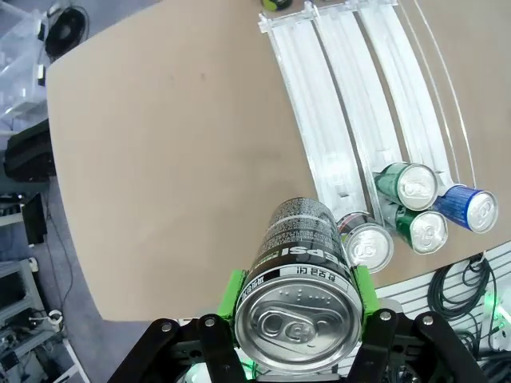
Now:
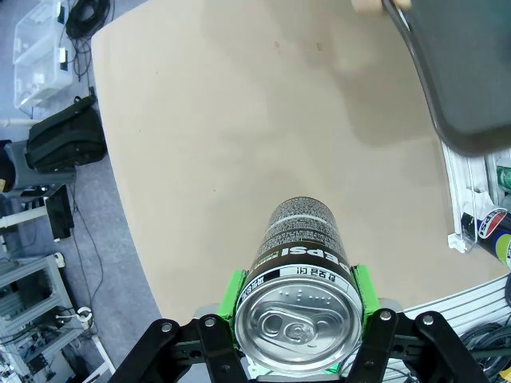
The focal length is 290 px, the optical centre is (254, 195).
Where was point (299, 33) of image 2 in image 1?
[187, 68]
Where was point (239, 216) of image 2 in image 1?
[142, 216]
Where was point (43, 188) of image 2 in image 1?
[20, 196]
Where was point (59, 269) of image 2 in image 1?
[33, 273]
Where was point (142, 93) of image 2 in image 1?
[78, 118]
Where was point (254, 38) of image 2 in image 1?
[155, 74]
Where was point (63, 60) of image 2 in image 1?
[41, 76]
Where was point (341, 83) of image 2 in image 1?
[217, 107]
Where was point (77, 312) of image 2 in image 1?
[49, 314]
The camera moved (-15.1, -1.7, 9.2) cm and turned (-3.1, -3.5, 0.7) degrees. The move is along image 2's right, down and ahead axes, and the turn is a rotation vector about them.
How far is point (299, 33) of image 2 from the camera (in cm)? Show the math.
Match in image 1: (187, 68)
Lens distortion: too large to triangulate
Depth by eye ≈ 35.3 cm
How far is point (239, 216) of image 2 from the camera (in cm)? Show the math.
Match in image 1: (142, 216)
Lens distortion: too large to triangulate
Depth by eye ≈ 41.7 cm
